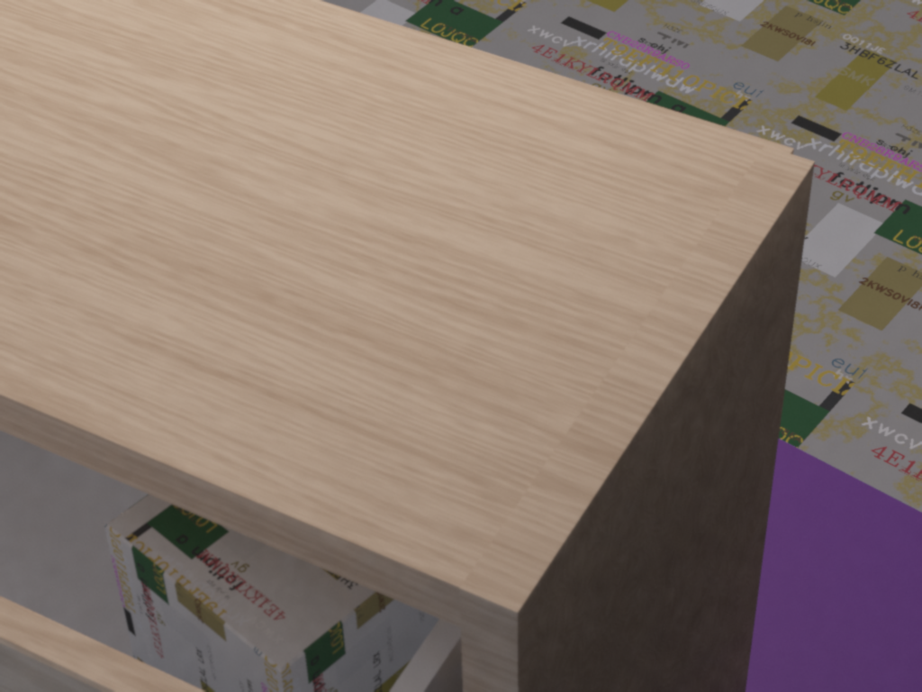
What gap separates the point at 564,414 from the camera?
1.781 feet

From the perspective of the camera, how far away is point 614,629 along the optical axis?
58.6 centimetres

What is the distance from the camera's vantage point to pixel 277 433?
1.772ft

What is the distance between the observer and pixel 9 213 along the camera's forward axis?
0.606 meters

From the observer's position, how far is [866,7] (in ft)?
7.478

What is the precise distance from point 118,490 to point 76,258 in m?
0.168

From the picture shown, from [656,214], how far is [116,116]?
0.173 m

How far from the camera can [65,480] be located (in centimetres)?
74.3

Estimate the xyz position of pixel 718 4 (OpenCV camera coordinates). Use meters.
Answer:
(0.290, -0.385, 2.290)

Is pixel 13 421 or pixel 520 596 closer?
pixel 520 596

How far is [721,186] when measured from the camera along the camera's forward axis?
1.993 feet

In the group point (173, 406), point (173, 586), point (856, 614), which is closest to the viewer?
point (173, 406)

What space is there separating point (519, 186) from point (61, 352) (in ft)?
0.476

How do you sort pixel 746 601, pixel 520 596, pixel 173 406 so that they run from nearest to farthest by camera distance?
pixel 520 596
pixel 173 406
pixel 746 601

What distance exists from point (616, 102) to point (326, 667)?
0.647 ft

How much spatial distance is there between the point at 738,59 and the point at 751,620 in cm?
152.1

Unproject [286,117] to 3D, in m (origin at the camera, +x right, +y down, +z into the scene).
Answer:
(-0.054, -0.071, 0.636)

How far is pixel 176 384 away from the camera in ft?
1.817

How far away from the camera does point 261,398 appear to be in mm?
549

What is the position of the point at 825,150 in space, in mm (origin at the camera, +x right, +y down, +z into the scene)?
(377, -203, 2104)

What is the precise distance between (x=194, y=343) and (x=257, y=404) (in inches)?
1.19

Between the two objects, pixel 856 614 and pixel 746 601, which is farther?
pixel 856 614
